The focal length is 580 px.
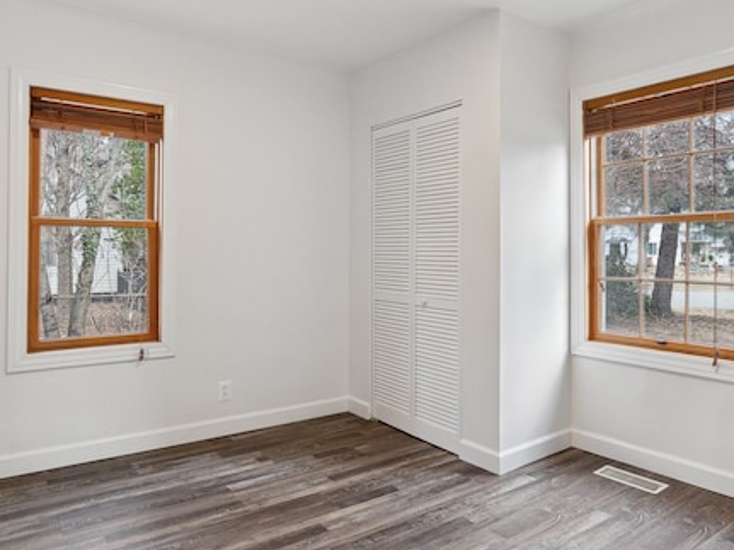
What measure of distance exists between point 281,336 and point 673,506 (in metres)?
2.66

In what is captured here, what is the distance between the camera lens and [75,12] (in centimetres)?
341

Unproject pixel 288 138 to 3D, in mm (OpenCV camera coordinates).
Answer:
(-566, -998, 4249)

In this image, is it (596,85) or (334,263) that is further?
(334,263)

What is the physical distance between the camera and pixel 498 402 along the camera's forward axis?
131 inches

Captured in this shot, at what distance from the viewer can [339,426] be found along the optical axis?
422cm

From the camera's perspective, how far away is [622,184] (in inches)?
136

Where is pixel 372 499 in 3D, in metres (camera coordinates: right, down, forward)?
(0.03, 1.14, 3.00)

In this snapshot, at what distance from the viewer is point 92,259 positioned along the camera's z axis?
3.62 metres

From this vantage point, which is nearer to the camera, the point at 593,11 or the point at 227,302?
the point at 593,11

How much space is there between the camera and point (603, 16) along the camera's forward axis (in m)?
3.35

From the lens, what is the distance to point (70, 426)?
3.50 metres

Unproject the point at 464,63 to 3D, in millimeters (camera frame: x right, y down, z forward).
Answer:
(595, -1288, 3475)

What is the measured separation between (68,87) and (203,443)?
7.61 ft

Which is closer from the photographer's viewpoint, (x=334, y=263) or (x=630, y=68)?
(x=630, y=68)

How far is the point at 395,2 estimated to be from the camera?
322cm

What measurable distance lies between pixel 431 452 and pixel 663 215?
1.99 m

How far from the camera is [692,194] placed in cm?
308

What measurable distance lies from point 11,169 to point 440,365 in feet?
8.94

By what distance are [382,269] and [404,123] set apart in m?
1.05

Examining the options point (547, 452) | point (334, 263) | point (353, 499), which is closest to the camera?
point (353, 499)

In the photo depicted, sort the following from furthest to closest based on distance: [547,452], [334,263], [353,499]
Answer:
[334,263], [547,452], [353,499]

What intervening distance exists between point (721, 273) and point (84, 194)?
3.65 meters
